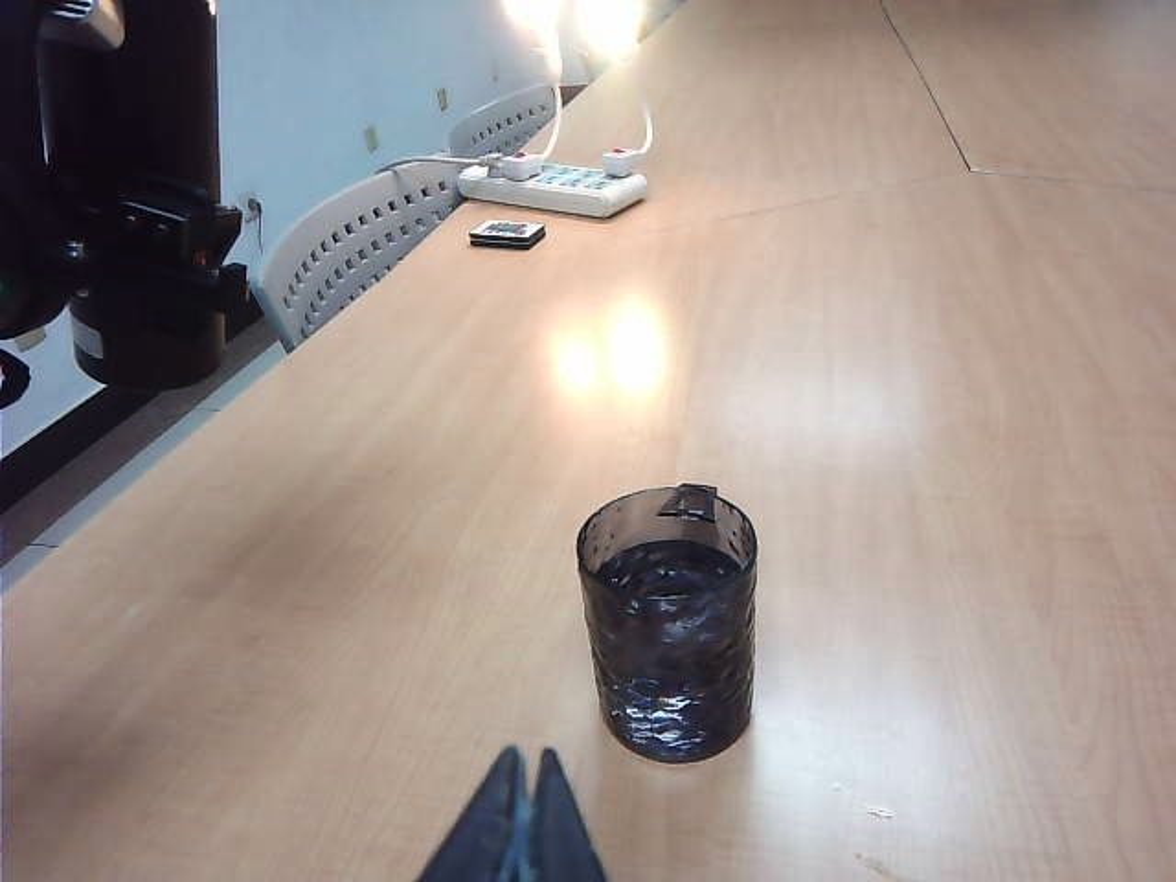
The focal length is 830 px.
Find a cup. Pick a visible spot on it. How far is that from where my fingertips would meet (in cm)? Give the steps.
Where the fingertips would meet: at (520, 763), depth ~ 9.6 cm
Cup: at (669, 620), depth ~ 33.2 cm
Forward = object depth - fingertip depth = 33.2 - 9.6 = 23.6 cm
Right of the fingertips ~ 3.7 cm
Down from the fingertips ~ 3.5 cm
Straight-line distance = sqrt(forward**2 + right**2 + down**2) = sqrt(23.6**2 + 3.7**2 + 3.5**2) = 24.1 cm
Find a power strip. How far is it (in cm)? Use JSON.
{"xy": [554, 186], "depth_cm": 112.6}
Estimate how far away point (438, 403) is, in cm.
69.3
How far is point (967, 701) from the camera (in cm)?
38.8
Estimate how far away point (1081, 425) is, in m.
0.58
